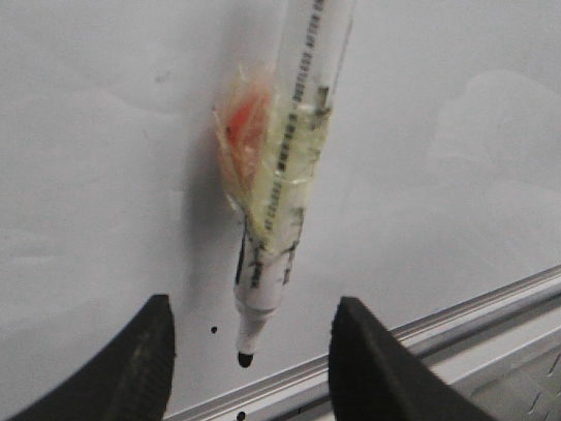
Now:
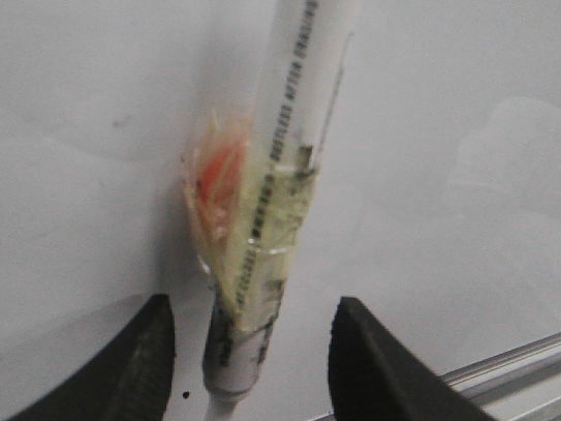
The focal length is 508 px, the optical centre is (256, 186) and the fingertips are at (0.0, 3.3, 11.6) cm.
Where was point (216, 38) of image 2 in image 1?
[241, 3]
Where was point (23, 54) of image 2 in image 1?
[80, 20]
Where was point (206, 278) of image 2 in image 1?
[235, 215]
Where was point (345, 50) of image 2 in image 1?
[355, 3]
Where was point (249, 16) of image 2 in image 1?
out of view
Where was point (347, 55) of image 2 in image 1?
[356, 8]
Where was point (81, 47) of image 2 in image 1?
[128, 12]
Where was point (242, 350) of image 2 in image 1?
[271, 271]
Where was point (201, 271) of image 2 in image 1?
[231, 210]
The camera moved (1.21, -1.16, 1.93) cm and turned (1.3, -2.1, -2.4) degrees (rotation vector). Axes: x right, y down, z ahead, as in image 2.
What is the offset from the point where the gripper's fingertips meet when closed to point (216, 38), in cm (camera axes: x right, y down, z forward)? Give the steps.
In image 1: (241, 3)
Lens distortion: small
Corrected for the turn = (241, 3) rotated by (-1.3, 2.1, 2.4) degrees = (267, 16)
Disparity in x = 267 - 216 = 51 px
Pixels from centre = 267 - 256 = 11 px
Depth = (focal length * move right - pixels from centre * move ahead) / disparity = (508 * 1.21 - 11 * 1.93) / 51 = (614.68 - 21.23) / 51 = 593.45 / 51 = 11.6 cm
Right of the camera = (x - centre x) * depth / focal length = (216 - 256) * 11.6 / 508 = -0.9 cm
Down from the camera = (y - centre y) * depth / focal length = (38 - 186) * 11.6 / 508 = -3.4 cm
From the fingertips = (right, down, depth) - fingertips = (-0.9, -3.4, 11.6) - (0.0, 3.3, 11.6) = (-0.9, -6.7, 0.0) cm
Between the fingers? no
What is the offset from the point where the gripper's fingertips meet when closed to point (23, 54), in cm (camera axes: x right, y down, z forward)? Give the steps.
In image 1: (80, 20)
Lens distortion: small
Corrected for the turn = (80, 20) rotated by (-1.3, 2.1, 2.4) degrees = (108, 28)
Disparity in x = 108 - 23 = 85 px
Pixels from centre = 108 - 256 = -148 px
Depth = (focal length * move right - pixels from centre * move ahead) / disparity = (508 * 1.21 - (-148) * 1.93) / 85 = (614.68 - (-285.64)) / 85 = 900.32 / 85 = 10.6 cm
Right of the camera = (x - centre x) * depth / focal length = (23 - 256) * 10.6 / 508 = -4.9 cm
Down from the camera = (y - centre y) * depth / focal length = (54 - 186) * 10.6 / 508 = -2.8 cm
From the fingertips = (right, down, depth) - fingertips = (-4.9, -2.8, 10.6) - (0.0, 3.3, 11.6) = (-4.9, -6.1, -1.0) cm
Between the fingers? no
